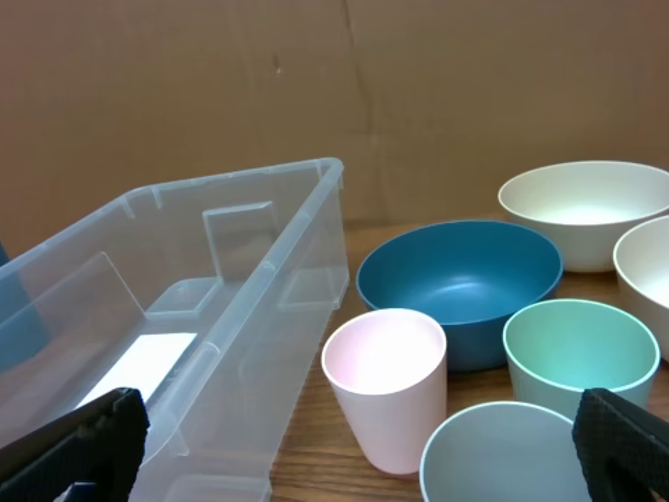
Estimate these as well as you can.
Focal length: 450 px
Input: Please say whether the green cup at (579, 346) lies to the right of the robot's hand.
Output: Yes
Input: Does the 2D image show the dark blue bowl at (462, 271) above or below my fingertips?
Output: Above
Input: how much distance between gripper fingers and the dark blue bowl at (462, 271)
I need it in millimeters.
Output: About 376 millimeters
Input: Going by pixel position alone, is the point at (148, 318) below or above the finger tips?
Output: Above
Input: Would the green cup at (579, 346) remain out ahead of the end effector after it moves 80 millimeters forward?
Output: Yes
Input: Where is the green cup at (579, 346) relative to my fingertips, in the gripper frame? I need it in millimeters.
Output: Right 138 millimeters, down 99 millimeters, forward 157 millimeters
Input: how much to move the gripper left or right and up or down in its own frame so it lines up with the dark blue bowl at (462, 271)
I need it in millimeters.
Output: Right 106 millimeters, down 138 millimeters
